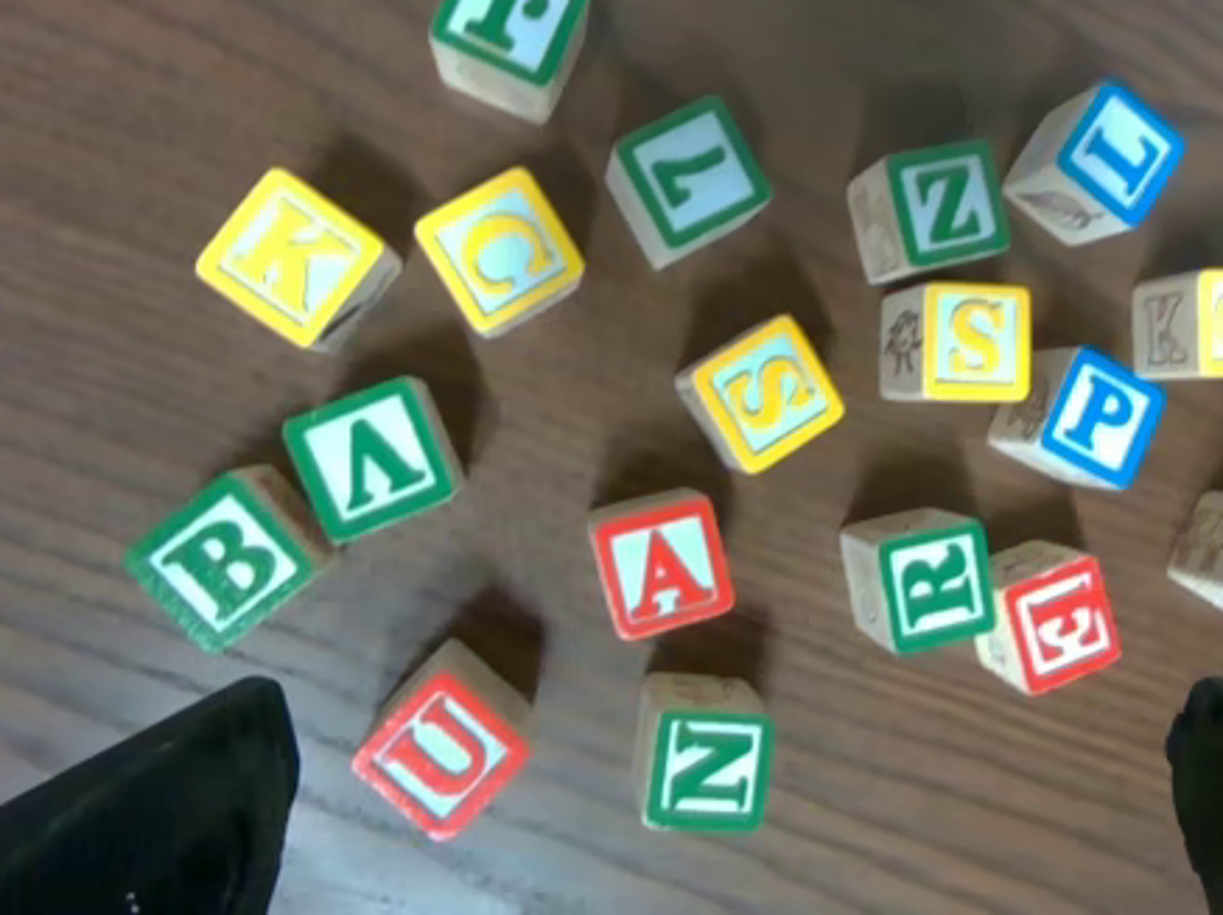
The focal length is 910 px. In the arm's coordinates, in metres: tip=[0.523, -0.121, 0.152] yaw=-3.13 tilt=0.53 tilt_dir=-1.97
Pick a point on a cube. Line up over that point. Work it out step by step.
Cube: pixel (664, 566)
Going straight down, the gripper lands at: (602, 564)
Offset right in the picture: about 0.015 m
Offset up in the picture: about -0.001 m
Picture right, in the arm's axes = (cos(yaw), sin(yaw)) = (cos(-3.13), sin(-3.13)) = (-1.000, -0.012)
Picture up, in the arm's axes = (-sin(yaw), cos(yaw)) = (0.012, -1.000)
Move = offset right * picture right + offset up * picture up = 0.015 * (-1.000, -0.012) + (-0.001) * (0.012, -1.000) = (-0.015, 0.001) m
New position = tip + move = (0.523, -0.121) + (-0.015, 0.001) = (0.508, -0.120) m
Length of the move = sqrt((-0.015)^2 + 0.001^2) = 0.015 m
Lined up already (within 0.02 m)? 0.015 < 0.02, so yes
